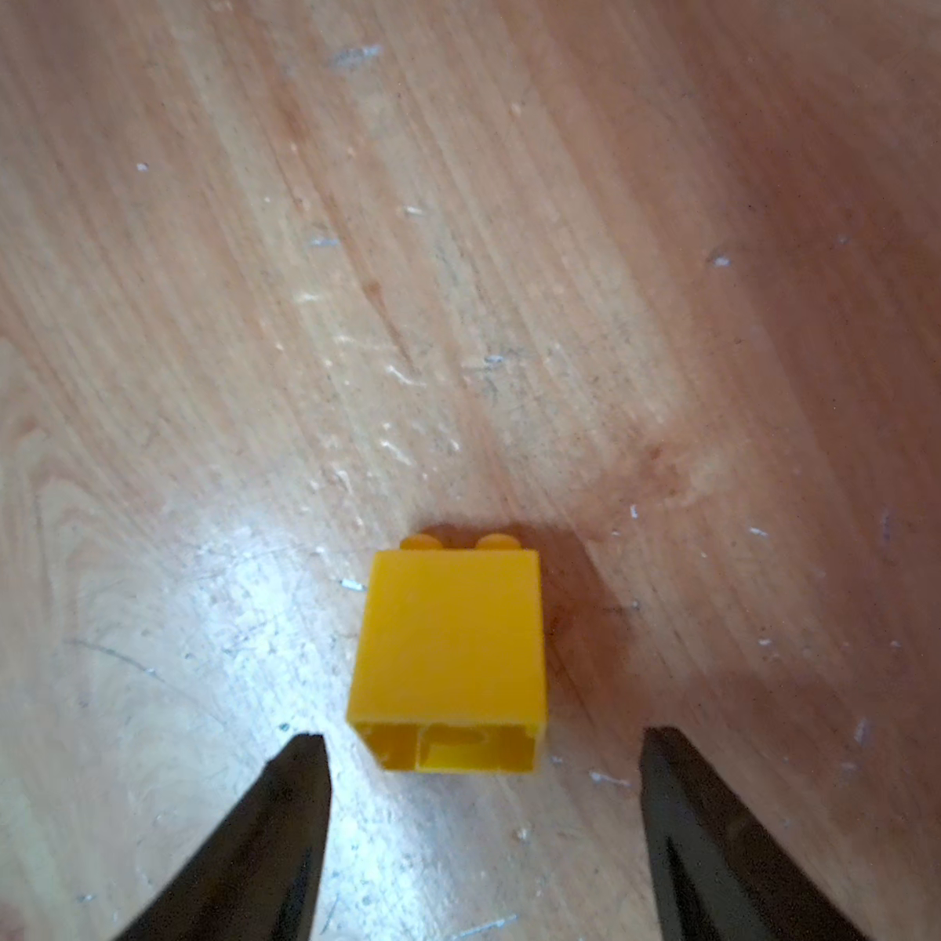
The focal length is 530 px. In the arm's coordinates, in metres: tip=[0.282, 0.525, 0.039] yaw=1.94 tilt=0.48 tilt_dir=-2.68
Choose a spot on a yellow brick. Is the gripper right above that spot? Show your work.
Yellow brick: at (447, 637)
Where the gripper would land: (491, 710)
Gap right in the picture ~ -0.006 m
Gap up in the picture ~ 0.023 m
Picture right, in the arm's axes = (cos(yaw), sin(yaw)) = (cos(1.94), sin(1.94)) = (-0.361, 0.933)
Picture up, in the arm's axes = (-sin(yaw), cos(yaw)) = (-0.933, -0.361)
Move = gap right * picture right + gap up * picture up = -0.006 * (-0.361, 0.933) + 0.023 * (-0.933, -0.361) = (-0.019, -0.014) m
Goal = tip + move = (0.282, 0.525) + (-0.019, -0.014) = (0.263, 0.511) m
Distance to move = sqrt((-0.019)**2 + (-0.014)**2) = 0.024 m
Lined up (within 0.02 m)? 0.024 >= 0.02, so no
